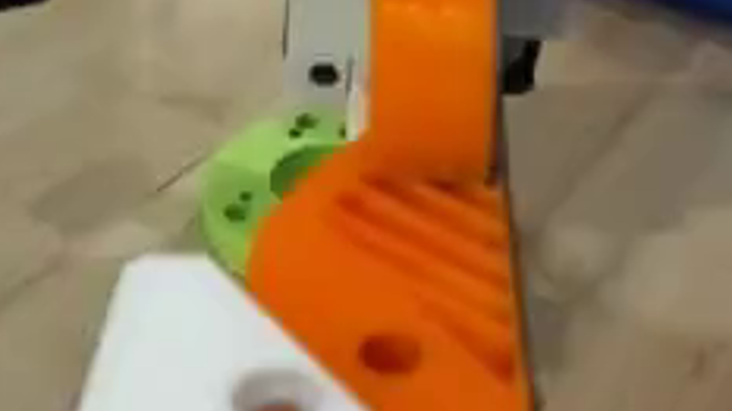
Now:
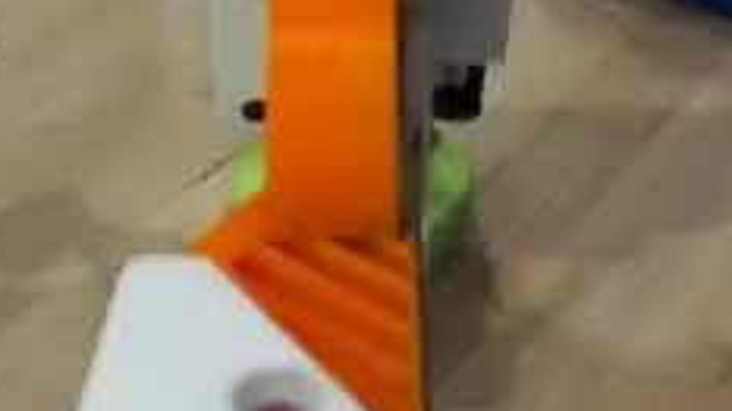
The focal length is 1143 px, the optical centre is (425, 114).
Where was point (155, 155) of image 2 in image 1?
[121, 161]
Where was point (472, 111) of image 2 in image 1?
moved
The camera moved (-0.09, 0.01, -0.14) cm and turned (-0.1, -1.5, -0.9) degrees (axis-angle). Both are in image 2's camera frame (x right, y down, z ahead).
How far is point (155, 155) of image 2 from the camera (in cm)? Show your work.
In image 1: (121, 161)
Lens distortion: small
Corrected for the turn = (121, 161) rotated by (0.1, 1.5, 0.9) degrees = (152, 154)
Parallax in x = 152 − 155 = -3 px, too small to triangulate
Estimated depth ≈ 46.8 cm
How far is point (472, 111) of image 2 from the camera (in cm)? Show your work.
In image 1: it moved, so can't triangulate
Estimated depth ≈ 28.8 cm
